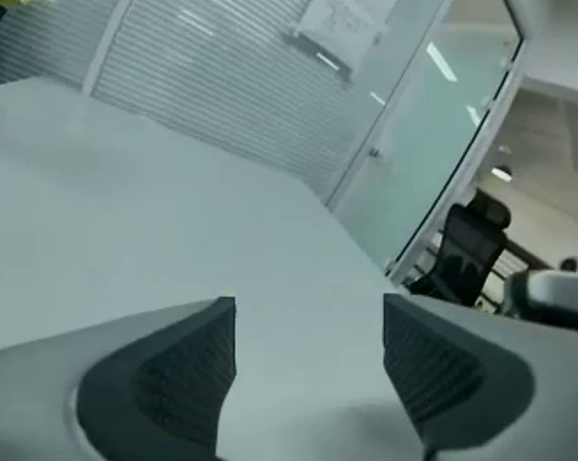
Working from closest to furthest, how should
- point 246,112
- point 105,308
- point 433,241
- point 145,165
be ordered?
point 105,308
point 145,165
point 246,112
point 433,241

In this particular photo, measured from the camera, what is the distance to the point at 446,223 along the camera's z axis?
4.747ft

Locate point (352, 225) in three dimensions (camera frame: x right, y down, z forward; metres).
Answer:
(0.491, -0.033, 2.045)

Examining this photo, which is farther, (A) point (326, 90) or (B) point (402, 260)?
(B) point (402, 260)

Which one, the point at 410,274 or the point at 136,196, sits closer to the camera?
the point at 136,196

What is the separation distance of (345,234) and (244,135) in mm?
538

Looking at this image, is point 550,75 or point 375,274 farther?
point 550,75

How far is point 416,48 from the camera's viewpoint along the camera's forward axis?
98.6 centimetres

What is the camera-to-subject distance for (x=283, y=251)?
0.557 metres

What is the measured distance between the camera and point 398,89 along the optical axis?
1.083 metres

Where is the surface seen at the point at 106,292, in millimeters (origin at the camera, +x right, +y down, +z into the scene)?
(-208, 78, 287)

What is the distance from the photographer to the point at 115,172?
477 mm

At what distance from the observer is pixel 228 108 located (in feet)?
2.942

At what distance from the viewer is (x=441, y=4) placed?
0.875 metres

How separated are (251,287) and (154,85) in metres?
0.761

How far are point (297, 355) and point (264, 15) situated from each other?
0.988 meters

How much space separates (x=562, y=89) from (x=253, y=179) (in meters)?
2.199

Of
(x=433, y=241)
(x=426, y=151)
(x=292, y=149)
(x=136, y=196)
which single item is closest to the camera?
(x=136, y=196)

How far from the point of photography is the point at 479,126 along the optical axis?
5.093ft

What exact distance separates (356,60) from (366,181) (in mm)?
1049

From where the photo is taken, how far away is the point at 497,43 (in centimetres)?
127.2

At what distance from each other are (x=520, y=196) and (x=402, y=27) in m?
5.888

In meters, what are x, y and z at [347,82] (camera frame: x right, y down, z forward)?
(0.240, -0.620, 0.983)
